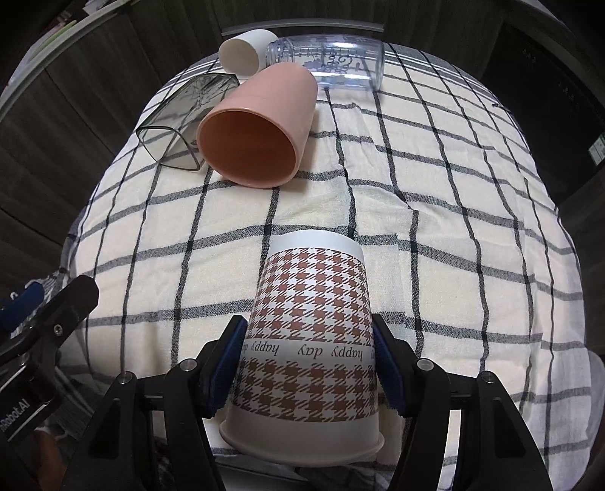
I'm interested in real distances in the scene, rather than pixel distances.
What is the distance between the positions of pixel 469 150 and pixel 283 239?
0.221 metres

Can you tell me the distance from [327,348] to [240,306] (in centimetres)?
8.1

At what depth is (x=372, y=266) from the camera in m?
0.144

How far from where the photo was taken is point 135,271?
0.153 m

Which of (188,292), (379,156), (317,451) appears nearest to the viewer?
(317,451)

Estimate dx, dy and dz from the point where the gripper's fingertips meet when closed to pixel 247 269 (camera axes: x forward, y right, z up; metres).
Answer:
(0.020, -0.039, 0.030)

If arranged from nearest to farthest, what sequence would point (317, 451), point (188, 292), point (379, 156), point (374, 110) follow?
point (317, 451) → point (188, 292) → point (379, 156) → point (374, 110)

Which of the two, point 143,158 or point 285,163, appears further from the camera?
point 143,158

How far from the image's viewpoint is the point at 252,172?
0.165 metres

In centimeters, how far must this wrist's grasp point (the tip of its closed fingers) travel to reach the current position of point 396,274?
6.5

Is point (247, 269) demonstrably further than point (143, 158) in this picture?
No

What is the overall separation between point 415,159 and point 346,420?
19.7 cm

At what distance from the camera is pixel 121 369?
12.7cm

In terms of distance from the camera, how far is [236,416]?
70 mm

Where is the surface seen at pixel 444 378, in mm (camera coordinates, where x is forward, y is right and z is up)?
(63, 48, -41)

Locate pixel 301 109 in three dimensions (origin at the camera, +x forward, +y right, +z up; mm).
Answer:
(134, -3, 101)

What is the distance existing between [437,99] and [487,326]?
10.51 inches

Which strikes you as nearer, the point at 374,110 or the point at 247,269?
the point at 247,269

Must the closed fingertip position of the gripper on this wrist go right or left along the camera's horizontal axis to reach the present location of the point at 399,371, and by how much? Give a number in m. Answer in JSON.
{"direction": "right", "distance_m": 0.032}

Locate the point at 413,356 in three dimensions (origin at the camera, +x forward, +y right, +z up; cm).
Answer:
(7.9, 4.2, -3.8)

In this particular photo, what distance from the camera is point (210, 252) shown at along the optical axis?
6.08 inches

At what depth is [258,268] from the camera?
0.149m

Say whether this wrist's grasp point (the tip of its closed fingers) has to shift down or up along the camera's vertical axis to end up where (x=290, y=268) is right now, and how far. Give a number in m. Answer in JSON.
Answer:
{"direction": "up", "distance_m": 0.033}

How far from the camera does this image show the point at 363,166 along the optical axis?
172 mm

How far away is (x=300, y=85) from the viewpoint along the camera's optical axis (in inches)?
5.48

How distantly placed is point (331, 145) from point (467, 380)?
0.622 ft

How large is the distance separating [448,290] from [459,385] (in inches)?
3.44
